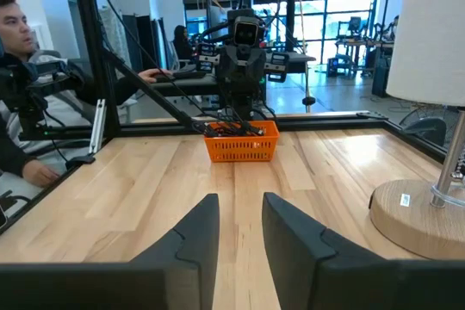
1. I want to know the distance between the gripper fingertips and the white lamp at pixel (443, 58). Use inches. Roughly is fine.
About 10 inches.
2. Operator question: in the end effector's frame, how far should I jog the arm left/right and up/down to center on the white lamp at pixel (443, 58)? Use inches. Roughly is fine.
Right 8 inches and up 2 inches.
